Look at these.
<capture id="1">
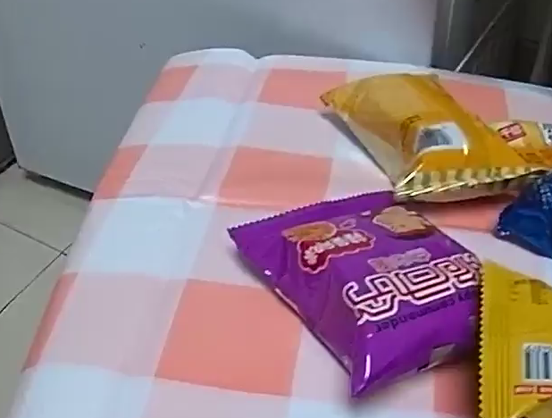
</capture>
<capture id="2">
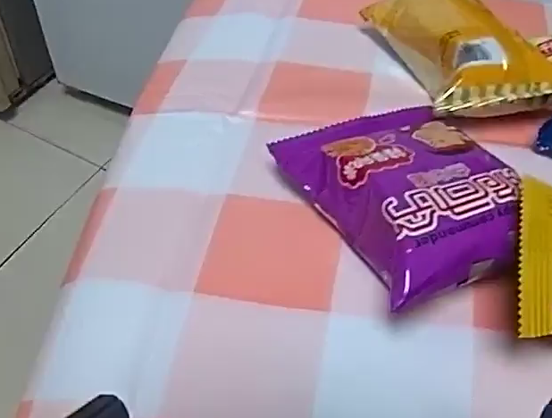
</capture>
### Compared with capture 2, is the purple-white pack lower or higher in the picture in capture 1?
lower

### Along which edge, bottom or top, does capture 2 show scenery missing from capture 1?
bottom

